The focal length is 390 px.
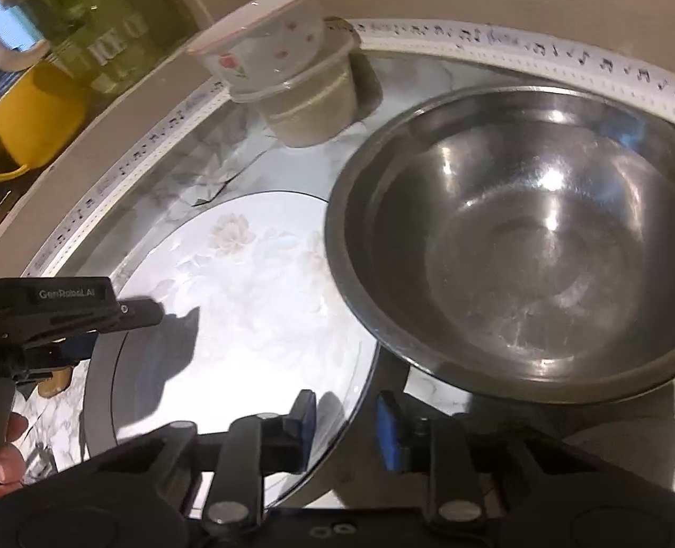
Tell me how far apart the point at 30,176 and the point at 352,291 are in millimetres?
341

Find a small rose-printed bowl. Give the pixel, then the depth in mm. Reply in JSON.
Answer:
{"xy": [264, 36], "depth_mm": 238}

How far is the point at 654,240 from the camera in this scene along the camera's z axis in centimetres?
14.9

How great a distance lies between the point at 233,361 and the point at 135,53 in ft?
0.98

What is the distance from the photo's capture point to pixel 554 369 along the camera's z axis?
157mm

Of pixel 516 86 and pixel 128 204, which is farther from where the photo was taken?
pixel 128 204

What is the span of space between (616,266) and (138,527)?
8.53 inches

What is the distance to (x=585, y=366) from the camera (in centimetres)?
15.1

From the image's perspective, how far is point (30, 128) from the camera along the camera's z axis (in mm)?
252

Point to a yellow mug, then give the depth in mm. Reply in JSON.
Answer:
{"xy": [31, 116], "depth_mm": 247}

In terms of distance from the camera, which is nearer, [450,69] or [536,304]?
[536,304]

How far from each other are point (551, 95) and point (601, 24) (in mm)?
60

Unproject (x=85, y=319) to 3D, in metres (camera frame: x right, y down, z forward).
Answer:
(-0.126, 0.020, 0.167)

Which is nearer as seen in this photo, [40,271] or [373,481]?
[373,481]

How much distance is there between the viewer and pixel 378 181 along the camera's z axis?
0.663ft

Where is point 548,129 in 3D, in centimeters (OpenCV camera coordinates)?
(12.3, -8.8, 19.8)

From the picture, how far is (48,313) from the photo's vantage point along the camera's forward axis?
0.14m

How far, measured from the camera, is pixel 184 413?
213 mm

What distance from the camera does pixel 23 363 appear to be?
0.14 m

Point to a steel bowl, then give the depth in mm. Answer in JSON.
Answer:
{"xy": [540, 243], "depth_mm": 197}
